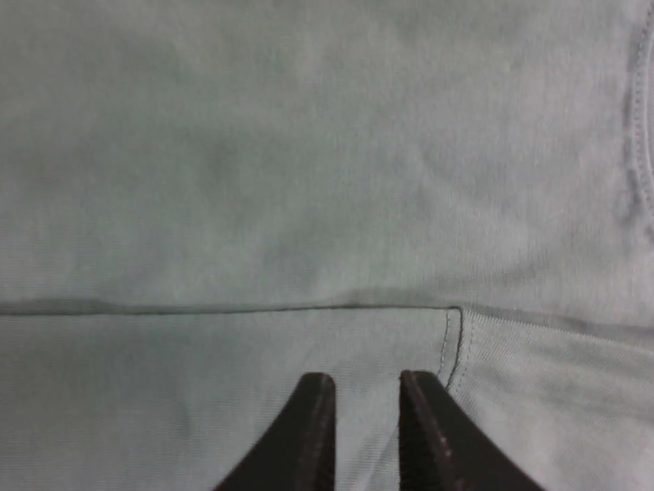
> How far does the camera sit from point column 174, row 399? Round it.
Point column 174, row 399 appears at a camera distance of 0.17 metres.
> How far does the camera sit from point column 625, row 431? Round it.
Point column 625, row 431 appears at a camera distance of 0.17 metres.
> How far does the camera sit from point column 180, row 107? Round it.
Point column 180, row 107 appears at a camera distance of 0.16 metres.
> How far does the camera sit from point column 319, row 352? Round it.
Point column 319, row 352 appears at a camera distance of 0.17 metres.
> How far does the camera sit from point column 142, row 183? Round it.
Point column 142, row 183 appears at a camera distance of 0.16 metres.
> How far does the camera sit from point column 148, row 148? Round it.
Point column 148, row 148 appears at a camera distance of 0.16 metres.
